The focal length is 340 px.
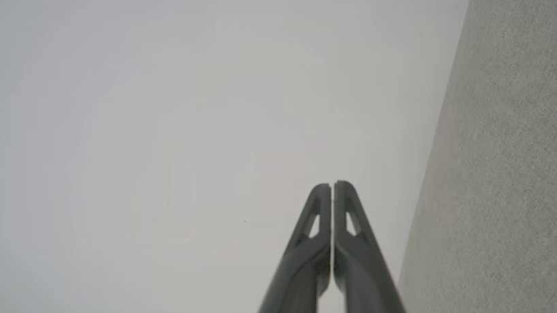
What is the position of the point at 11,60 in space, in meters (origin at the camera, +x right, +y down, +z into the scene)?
(-0.388, -0.141, 0.527)

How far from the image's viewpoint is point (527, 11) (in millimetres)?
201

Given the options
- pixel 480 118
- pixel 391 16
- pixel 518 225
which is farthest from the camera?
pixel 391 16

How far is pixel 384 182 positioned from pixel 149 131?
0.407 meters

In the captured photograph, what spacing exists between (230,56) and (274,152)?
17.2 cm

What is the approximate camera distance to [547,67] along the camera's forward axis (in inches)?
7.03

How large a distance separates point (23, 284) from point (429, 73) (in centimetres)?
85.0

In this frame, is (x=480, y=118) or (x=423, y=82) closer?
(x=480, y=118)

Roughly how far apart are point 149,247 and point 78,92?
30.4 centimetres

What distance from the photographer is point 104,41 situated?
50.8cm

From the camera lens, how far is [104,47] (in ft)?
1.680

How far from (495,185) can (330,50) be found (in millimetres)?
324

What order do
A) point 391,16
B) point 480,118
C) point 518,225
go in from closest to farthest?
1. point 518,225
2. point 480,118
3. point 391,16

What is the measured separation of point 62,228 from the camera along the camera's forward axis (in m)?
0.664

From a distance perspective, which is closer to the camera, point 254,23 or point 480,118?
point 480,118

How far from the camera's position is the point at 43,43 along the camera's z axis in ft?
1.685

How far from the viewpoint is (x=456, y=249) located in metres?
0.318

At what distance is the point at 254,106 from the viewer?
0.544m

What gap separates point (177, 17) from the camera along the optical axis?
48.8 centimetres

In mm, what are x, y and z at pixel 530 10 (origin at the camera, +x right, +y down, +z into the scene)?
(168, -98, 197)

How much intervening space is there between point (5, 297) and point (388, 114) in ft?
2.711

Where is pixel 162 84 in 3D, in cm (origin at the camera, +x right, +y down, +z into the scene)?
(-17.4, -11.0, 53.4)

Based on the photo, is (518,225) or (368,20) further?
(368,20)
